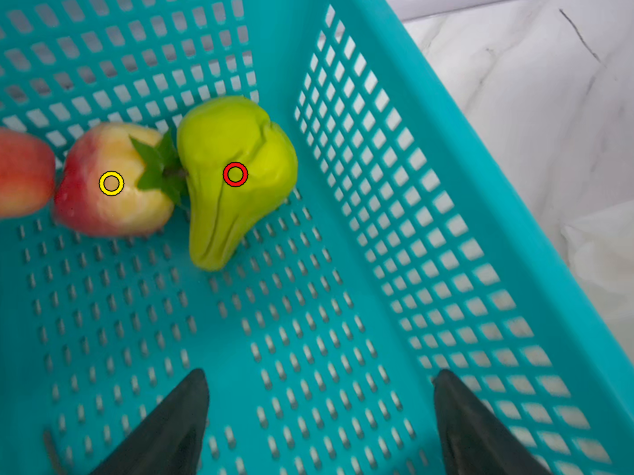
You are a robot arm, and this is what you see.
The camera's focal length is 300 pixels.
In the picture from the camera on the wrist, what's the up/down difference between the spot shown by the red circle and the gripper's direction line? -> up by 3.5 centimetres
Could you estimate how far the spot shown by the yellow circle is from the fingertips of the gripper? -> 13.5 centimetres
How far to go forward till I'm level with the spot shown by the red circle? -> 9.0 centimetres
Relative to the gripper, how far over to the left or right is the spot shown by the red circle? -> left by 4.4 centimetres
